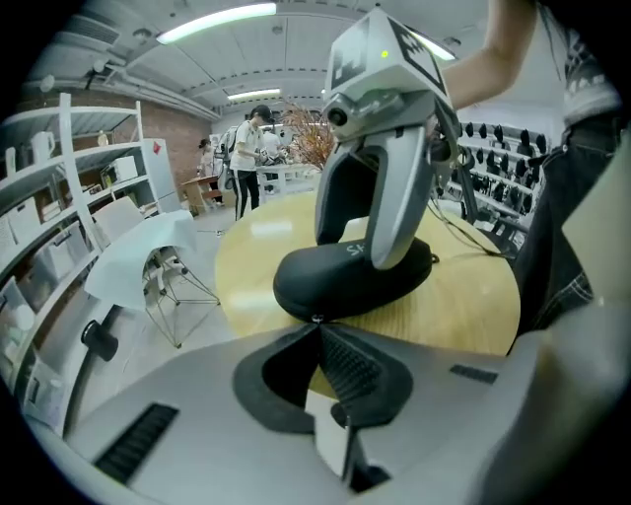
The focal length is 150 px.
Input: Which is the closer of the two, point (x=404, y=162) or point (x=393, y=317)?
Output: point (x=404, y=162)
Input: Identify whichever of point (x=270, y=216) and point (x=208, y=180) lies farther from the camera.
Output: point (x=208, y=180)
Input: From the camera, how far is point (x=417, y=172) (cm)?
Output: 7.0 centimetres
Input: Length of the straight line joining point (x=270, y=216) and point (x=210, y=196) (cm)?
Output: 341.5 centimetres
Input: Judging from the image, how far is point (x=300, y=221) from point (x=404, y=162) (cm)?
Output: 23.9 centimetres
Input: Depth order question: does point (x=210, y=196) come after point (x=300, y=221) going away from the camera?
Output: yes
